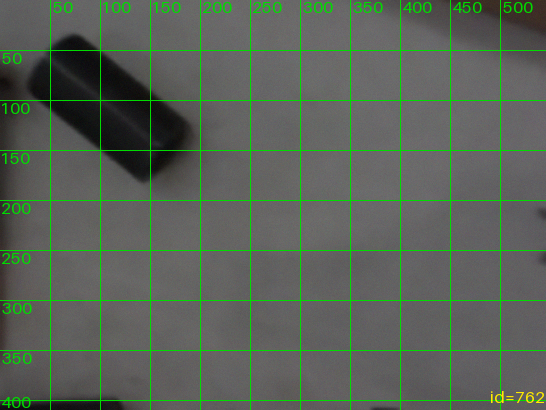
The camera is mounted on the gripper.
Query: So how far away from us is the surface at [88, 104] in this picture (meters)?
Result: 0.174 m
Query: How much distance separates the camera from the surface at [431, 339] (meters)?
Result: 0.183 m
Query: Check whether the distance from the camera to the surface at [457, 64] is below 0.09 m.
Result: Nope
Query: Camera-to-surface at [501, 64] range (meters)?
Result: 0.183 m
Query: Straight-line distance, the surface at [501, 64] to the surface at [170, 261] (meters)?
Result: 0.089 m
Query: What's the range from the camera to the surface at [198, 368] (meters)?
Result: 0.187 m
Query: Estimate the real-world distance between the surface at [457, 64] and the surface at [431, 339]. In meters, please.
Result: 0.064 m
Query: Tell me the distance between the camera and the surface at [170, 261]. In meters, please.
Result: 0.185 m
